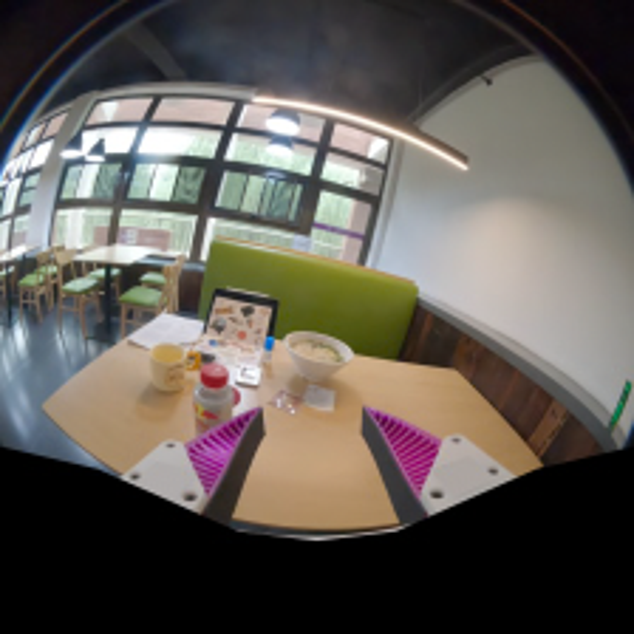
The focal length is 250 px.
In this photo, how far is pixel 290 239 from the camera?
3.054 metres

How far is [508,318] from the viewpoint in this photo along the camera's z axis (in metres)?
1.035

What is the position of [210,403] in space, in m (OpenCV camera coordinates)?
(-0.155, 0.126, 0.316)

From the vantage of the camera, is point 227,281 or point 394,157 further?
point 394,157

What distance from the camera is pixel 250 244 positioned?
132.8 centimetres

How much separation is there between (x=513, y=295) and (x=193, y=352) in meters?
1.445

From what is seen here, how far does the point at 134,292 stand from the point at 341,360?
189.9 centimetres

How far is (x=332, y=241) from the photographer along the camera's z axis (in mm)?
3197

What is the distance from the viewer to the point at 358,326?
4.916 feet

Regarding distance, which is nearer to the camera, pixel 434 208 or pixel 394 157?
pixel 434 208

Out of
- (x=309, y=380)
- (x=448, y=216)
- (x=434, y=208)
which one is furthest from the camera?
(x=434, y=208)

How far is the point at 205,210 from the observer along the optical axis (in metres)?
2.679

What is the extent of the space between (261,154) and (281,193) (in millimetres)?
620

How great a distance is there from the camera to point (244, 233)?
9.573ft

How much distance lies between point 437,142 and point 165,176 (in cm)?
311.4

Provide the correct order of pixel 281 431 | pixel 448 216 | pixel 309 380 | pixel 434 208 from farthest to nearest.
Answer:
1. pixel 434 208
2. pixel 448 216
3. pixel 309 380
4. pixel 281 431

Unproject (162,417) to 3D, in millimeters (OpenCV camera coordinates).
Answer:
(-309, 202, 386)

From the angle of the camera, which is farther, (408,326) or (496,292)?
(408,326)

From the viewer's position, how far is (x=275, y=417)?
507 mm

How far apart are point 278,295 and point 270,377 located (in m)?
0.790

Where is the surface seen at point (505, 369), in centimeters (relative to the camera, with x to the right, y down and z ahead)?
(72.9, 21.0, 74.0)

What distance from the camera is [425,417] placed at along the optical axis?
2.040ft

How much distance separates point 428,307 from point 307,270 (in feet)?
2.475
